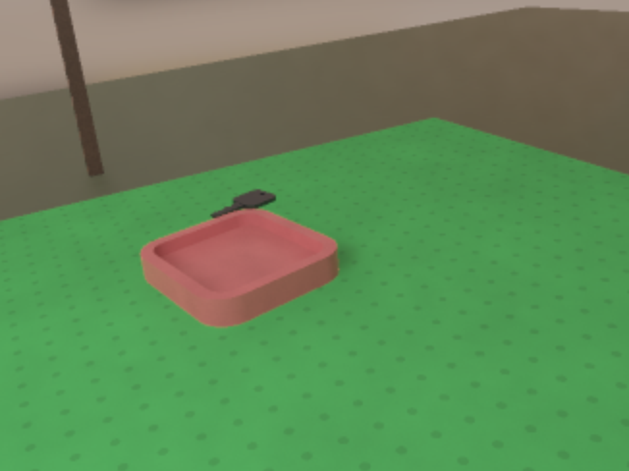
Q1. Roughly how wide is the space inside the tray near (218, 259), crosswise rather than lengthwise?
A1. 3 inches

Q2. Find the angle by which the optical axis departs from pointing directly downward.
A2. 66 deg

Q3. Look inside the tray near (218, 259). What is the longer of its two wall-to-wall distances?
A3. 3 inches

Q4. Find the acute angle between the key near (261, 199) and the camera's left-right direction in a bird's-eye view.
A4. 43 deg

